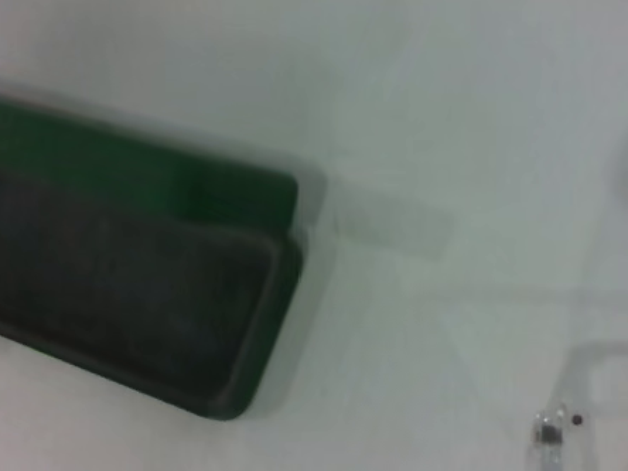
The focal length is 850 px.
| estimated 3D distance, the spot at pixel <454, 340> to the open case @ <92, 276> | 13.2 centimetres |
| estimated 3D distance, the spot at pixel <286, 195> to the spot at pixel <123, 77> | 10.2 centimetres |
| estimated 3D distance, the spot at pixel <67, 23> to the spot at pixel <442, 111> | 15.7 centimetres |
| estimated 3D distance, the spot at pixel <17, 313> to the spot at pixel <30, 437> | 4.5 centimetres |
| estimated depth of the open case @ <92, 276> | 31.1 centimetres |
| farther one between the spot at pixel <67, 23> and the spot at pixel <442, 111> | the spot at pixel <67, 23> |
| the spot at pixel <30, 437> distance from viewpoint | 31.3 centimetres |
